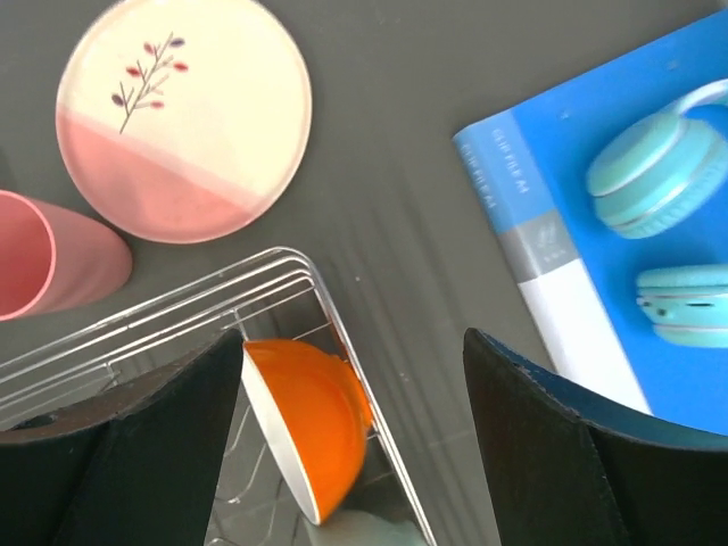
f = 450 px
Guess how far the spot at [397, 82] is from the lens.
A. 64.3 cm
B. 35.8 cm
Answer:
B
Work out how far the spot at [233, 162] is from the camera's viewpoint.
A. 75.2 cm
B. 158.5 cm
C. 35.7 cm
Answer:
C
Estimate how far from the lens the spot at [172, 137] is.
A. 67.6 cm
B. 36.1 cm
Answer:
B
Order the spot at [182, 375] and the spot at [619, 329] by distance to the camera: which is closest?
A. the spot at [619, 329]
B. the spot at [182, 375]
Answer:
B
